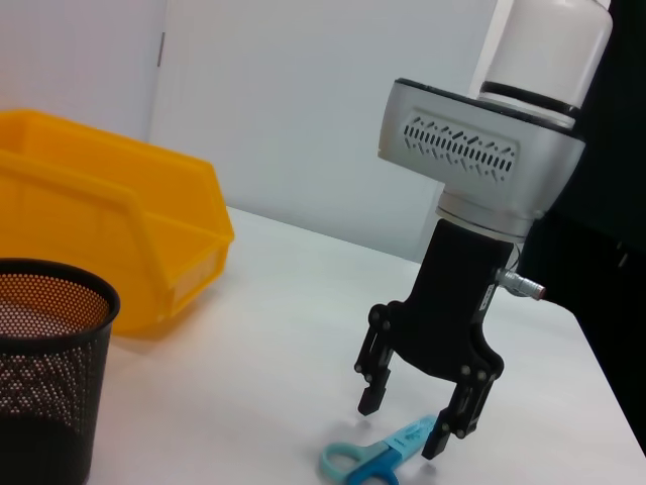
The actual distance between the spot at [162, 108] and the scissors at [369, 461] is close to 24.8 in.
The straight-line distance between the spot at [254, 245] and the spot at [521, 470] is 15.7 in.
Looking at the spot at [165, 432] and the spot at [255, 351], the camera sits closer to the spot at [165, 432].
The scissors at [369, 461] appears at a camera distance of 15.2 in.
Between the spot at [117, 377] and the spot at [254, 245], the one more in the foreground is the spot at [117, 377].
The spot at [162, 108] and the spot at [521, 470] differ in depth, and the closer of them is the spot at [521, 470].
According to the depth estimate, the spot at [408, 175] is 33.2 in from the camera.
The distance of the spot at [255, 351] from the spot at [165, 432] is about 5.1 in.
